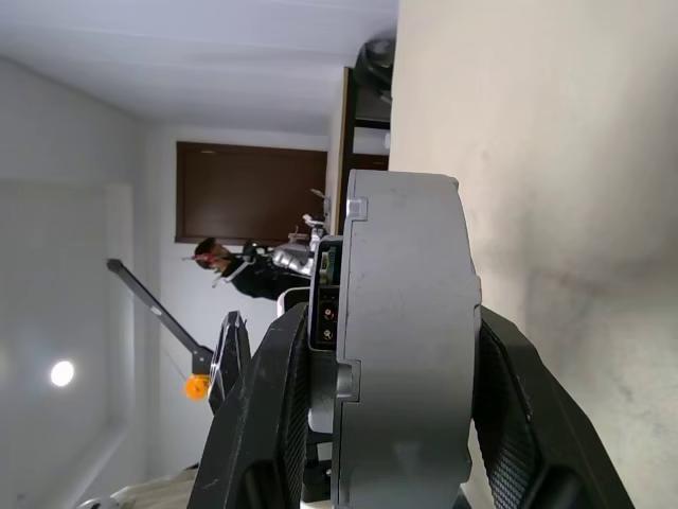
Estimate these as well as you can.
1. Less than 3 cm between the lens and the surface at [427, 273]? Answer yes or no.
No.
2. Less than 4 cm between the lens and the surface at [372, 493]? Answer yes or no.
No.
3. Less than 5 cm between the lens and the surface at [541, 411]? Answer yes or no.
No.
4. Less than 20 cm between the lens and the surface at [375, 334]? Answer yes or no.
Yes.
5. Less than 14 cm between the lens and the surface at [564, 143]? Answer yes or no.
No.
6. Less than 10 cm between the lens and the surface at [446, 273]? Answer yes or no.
Yes.
